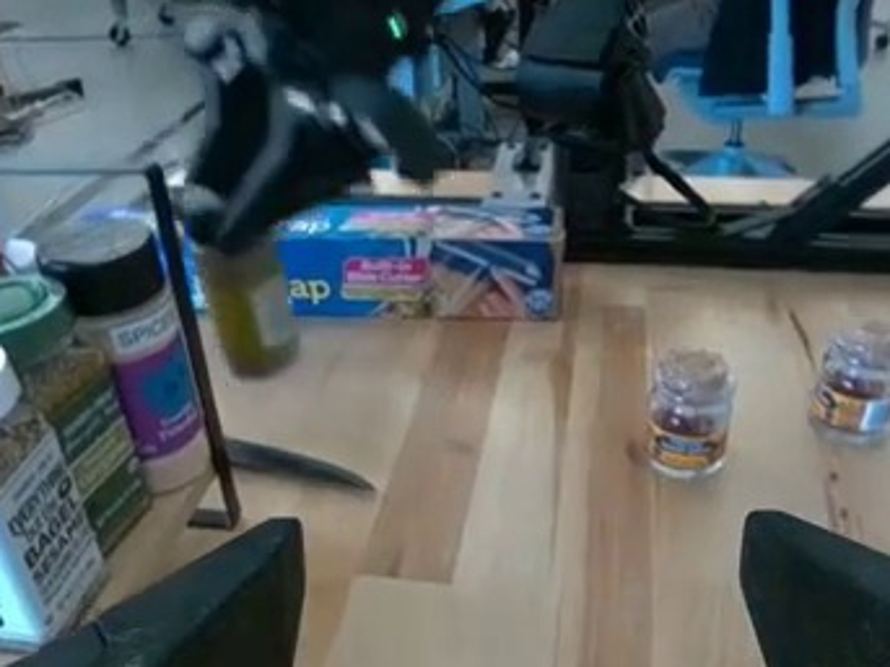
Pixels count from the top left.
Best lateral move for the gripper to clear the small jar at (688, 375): left.
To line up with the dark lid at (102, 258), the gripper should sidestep left.
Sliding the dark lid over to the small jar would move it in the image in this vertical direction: down.
